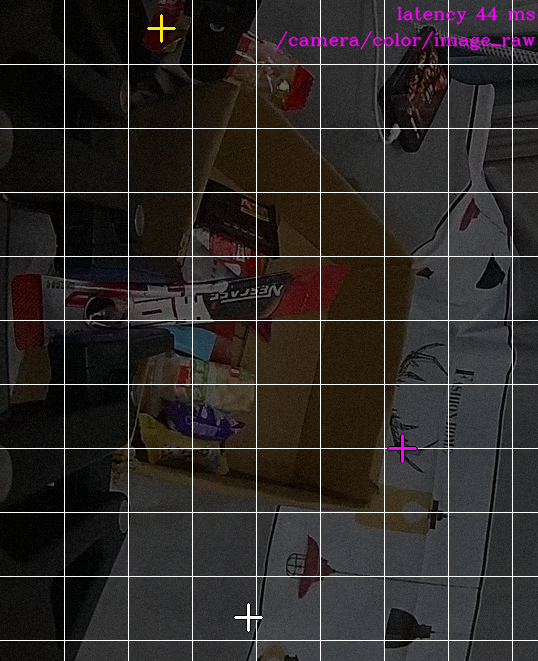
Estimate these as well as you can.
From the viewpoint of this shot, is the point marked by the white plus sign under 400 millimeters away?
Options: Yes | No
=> No
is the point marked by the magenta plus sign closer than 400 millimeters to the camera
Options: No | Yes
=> No
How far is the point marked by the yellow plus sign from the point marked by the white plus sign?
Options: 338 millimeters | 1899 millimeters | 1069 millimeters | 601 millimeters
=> 601 millimeters
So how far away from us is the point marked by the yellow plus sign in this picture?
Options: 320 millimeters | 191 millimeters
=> 191 millimeters
